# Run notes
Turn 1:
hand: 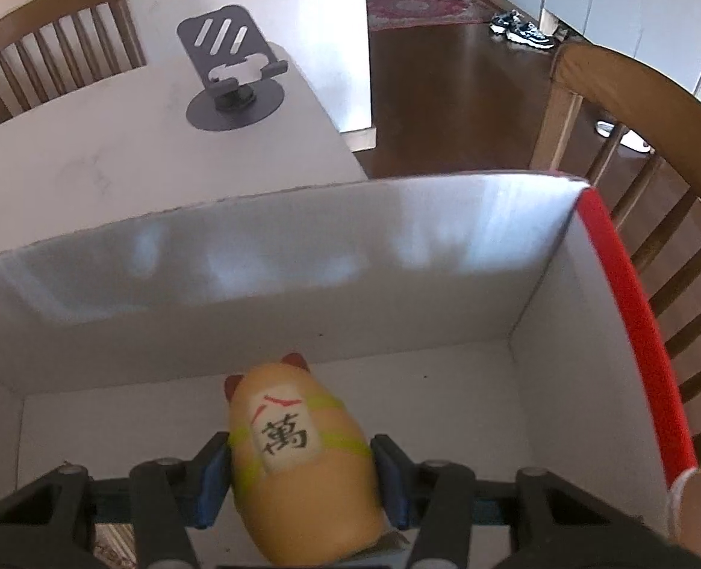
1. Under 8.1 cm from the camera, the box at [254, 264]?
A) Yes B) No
B
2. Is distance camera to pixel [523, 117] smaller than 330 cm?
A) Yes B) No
A
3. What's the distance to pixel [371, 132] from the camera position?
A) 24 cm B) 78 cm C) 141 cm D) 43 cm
C
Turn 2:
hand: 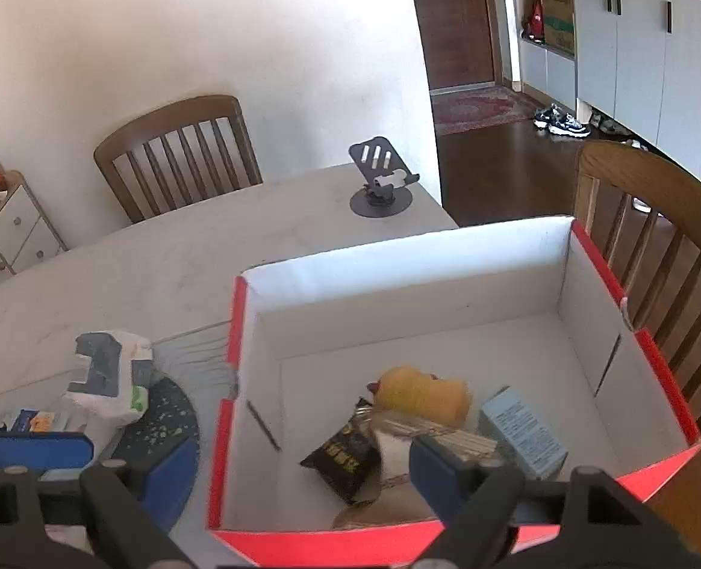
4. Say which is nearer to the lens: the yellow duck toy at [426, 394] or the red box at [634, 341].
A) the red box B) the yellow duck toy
A
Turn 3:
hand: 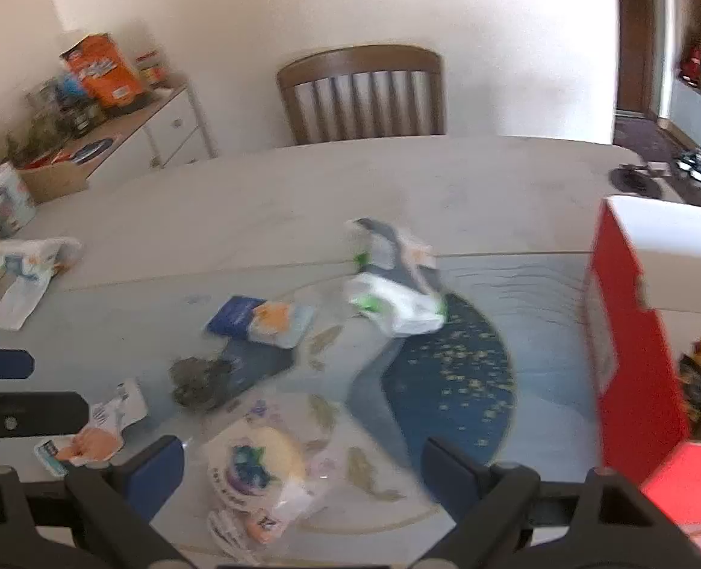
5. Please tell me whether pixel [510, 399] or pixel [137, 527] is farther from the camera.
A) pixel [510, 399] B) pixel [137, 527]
A
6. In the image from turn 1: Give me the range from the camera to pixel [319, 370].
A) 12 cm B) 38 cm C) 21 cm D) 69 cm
C
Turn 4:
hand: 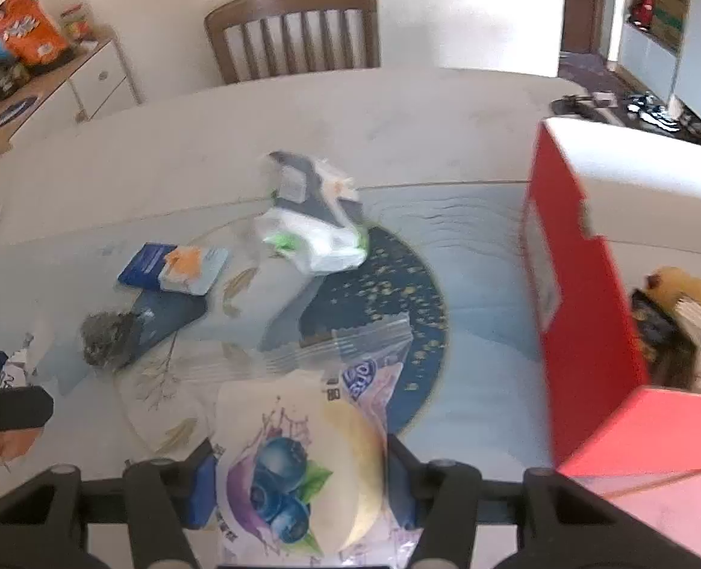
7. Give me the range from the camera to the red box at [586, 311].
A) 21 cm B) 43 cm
A
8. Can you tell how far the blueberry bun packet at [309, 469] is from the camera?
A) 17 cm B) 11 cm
B
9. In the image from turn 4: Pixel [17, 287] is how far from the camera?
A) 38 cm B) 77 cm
A
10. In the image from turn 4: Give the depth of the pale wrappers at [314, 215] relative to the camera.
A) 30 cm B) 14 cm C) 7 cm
A
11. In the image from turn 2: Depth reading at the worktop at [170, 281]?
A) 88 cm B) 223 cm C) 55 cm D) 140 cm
C
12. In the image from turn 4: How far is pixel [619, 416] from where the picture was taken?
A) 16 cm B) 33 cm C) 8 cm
A
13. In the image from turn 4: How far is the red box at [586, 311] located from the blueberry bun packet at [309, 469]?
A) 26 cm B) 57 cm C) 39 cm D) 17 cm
D
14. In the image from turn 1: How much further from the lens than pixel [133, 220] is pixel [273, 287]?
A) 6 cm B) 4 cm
B
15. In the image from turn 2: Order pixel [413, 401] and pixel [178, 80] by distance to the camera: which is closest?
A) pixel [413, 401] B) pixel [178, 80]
A
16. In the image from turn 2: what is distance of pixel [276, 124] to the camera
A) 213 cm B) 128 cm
B
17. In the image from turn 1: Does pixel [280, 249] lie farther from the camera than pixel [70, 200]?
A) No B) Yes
A
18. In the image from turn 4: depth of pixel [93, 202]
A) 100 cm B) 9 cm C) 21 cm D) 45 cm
D
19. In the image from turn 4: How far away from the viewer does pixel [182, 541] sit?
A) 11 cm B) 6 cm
B
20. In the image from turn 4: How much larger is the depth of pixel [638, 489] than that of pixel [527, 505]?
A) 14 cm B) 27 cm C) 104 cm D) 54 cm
A
